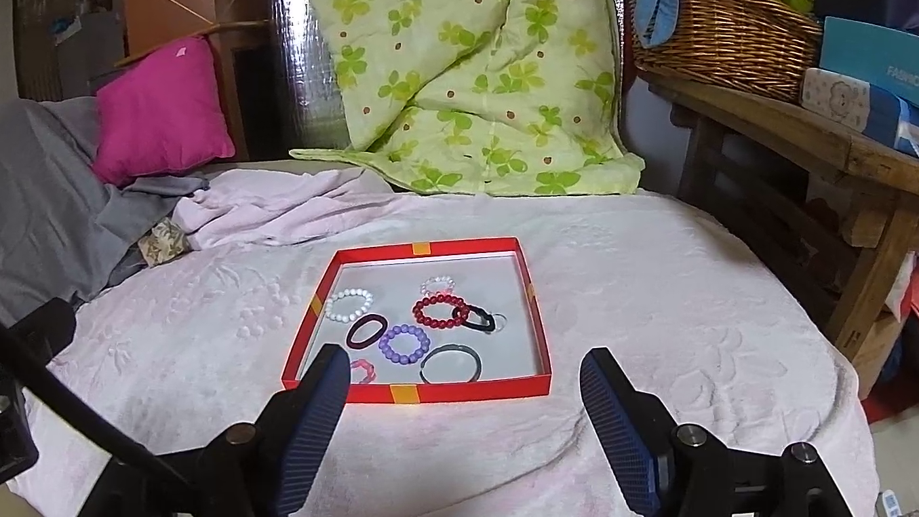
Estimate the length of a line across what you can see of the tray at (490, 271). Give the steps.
True size ~ 28.1 cm
Opposite edges: (297, 330), (539, 315)
Size in pixels = sqrt((539 - 297)**2 + (330 - 315)**2) = 242 px
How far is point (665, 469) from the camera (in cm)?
6.5
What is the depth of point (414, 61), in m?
0.970
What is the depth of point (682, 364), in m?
0.395
